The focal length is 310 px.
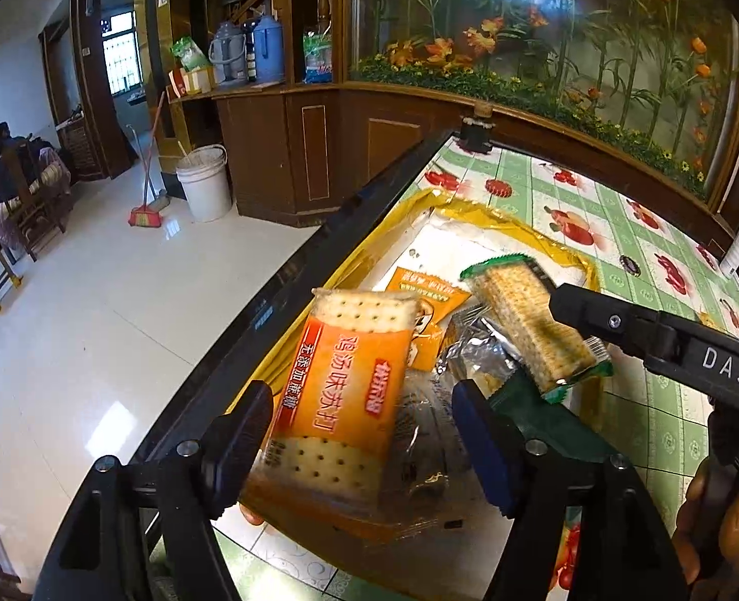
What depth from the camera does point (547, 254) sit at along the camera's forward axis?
0.27 m

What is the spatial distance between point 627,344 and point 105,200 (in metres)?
3.25

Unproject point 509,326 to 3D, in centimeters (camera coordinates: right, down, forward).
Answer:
(8.2, 1.5, 17.0)

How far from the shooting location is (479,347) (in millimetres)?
196

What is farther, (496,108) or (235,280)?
(235,280)

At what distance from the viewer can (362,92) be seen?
1.11 meters

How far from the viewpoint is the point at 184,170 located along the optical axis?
4.664ft

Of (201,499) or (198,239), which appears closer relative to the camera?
(201,499)

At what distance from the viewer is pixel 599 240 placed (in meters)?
0.34

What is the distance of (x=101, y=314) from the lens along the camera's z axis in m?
1.15

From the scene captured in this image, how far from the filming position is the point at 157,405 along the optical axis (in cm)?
90.5

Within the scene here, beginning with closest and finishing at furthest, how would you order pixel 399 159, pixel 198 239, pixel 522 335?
pixel 522 335
pixel 399 159
pixel 198 239

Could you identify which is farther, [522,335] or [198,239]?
[198,239]

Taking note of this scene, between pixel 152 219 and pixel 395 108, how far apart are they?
1579mm

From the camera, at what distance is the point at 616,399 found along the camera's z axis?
189 mm

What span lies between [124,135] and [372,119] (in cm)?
303.6

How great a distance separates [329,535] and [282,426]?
0.213 feet

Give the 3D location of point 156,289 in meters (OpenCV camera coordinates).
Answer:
(-1.033, -0.054, 1.277)

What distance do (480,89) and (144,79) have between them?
2.00 meters

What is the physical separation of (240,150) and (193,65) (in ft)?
2.06

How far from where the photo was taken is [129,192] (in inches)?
79.65

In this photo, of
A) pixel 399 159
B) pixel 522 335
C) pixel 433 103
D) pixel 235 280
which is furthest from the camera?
pixel 235 280

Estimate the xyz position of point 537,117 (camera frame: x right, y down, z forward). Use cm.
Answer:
(65.4, -70.5, 93.3)
